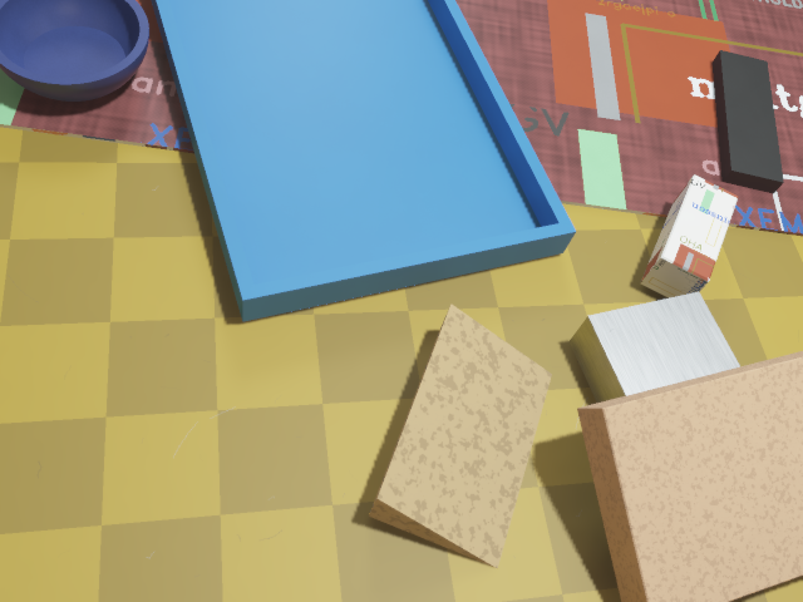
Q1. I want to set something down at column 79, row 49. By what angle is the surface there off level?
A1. 0 deg

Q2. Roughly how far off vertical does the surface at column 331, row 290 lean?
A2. 0 deg

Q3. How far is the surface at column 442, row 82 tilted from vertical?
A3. 90 deg

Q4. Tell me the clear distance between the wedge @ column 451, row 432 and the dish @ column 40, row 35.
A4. 194 mm

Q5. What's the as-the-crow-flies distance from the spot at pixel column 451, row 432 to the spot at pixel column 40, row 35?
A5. 292 mm

